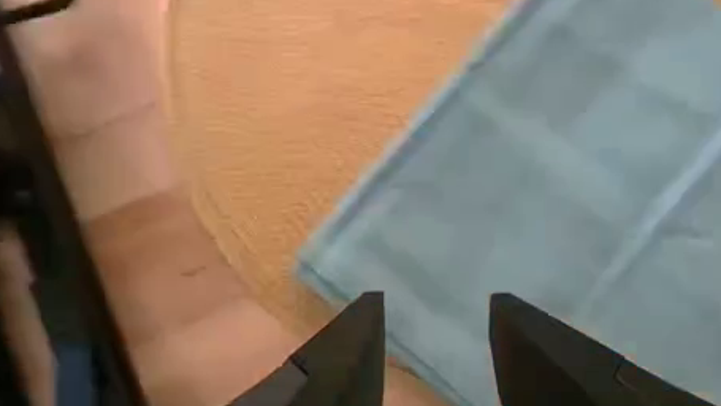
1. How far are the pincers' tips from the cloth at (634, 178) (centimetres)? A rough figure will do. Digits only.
18
